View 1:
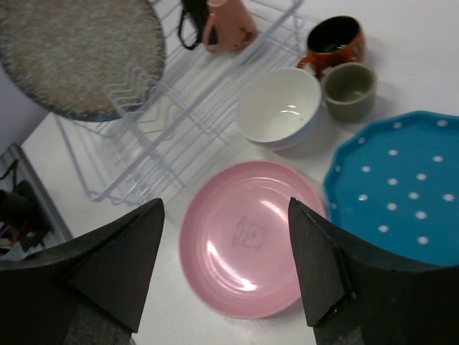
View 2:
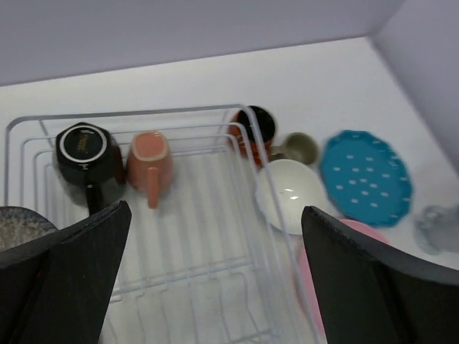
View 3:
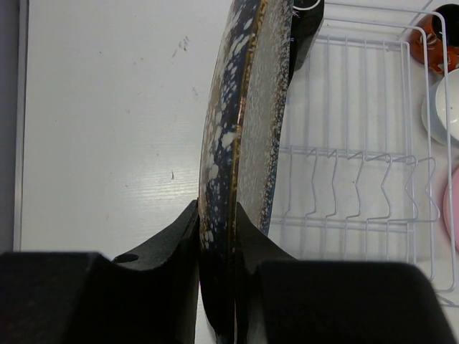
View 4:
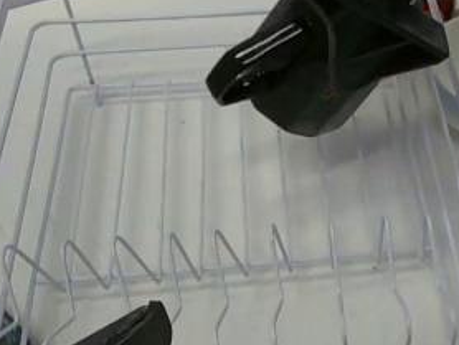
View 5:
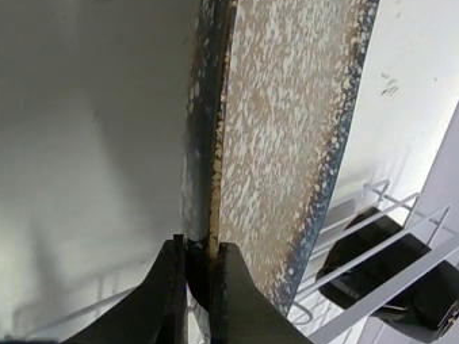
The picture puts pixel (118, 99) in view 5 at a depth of 0.247 meters.
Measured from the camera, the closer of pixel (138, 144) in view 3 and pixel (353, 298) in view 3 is pixel (353, 298) in view 3.
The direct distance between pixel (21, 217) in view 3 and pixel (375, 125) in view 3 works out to 0.554 meters.
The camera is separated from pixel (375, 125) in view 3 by 0.449 meters.
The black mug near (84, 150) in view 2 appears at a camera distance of 0.331 meters.
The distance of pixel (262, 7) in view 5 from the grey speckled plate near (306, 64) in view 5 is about 0.052 meters.
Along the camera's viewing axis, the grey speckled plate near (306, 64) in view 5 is 0.208 meters out.
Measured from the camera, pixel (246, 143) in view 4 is 0.546 meters away.
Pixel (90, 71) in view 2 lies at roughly 0.518 meters from the camera.
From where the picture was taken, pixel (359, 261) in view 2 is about 0.085 meters away.
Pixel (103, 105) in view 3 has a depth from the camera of 0.430 meters.
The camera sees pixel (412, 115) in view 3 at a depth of 0.454 meters.
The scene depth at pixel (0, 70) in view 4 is 0.632 meters.
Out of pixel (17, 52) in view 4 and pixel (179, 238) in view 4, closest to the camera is pixel (179, 238) in view 4.
